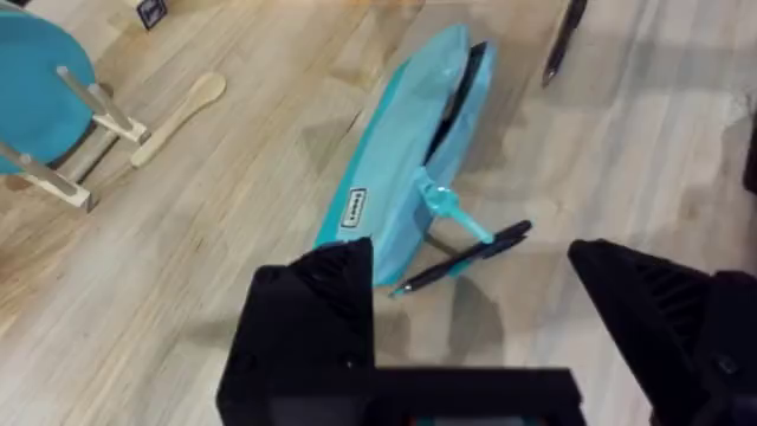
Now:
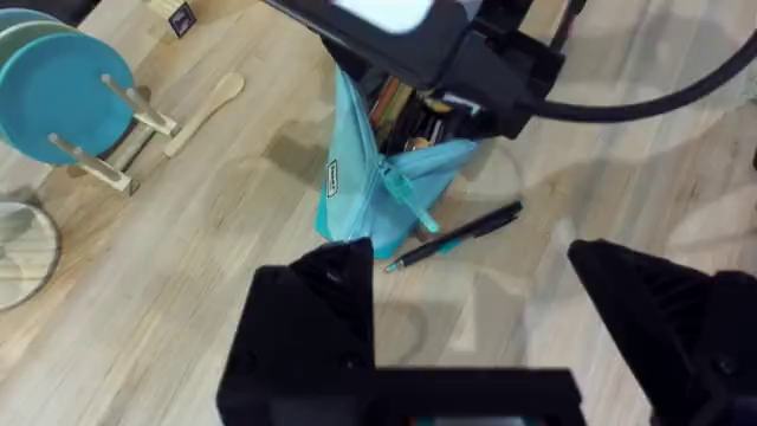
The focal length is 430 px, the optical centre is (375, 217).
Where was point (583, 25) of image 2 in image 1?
[580, 42]
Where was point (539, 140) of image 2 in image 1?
[543, 155]
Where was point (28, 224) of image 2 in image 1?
out of view
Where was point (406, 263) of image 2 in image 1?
[413, 287]
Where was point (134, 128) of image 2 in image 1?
[92, 133]
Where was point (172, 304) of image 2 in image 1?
[141, 342]
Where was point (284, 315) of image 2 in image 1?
on the gripper
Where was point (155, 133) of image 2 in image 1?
[118, 139]
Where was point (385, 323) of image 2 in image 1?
[391, 356]
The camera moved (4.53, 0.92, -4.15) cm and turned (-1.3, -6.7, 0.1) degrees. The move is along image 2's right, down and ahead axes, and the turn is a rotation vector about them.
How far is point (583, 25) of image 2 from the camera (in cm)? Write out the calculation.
Match in image 1: (580, 42)
Lens distortion: small
Corrected for the turn = (580, 42) rotated by (1.3, 6.7, -0.1) degrees = (648, 18)
Shift in x = 648 − 583 = 65 px
Pixels from centre = 648 − 375 = 273 px
Depth = (focal length × move right − pixels from centre × move ahead) / shift = (430 × 4.53 − 273 × (-4.15)) / 65 = (1947.9 − (-1132.95)) / 65 = 3080.85 / 65 = 47.4 cm
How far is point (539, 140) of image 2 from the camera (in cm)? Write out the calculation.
Match in image 1: (543, 155)
Lens distortion: small
Corrected for the turn = (543, 155) rotated by (1.3, 6.7, -0.1) degrees = (605, 141)
Shift in x = 605 − 539 = 66 px
Pixels from centre = 605 − 375 = 230 px
Depth = (focal length × move right − pixels from centre × move ahead) / shift = (430 × 4.53 − 230 × (-4.15)) / 66 = (1947.9 − (-954.5)) / 66 = 2902.4 / 66 = 44.0 cm
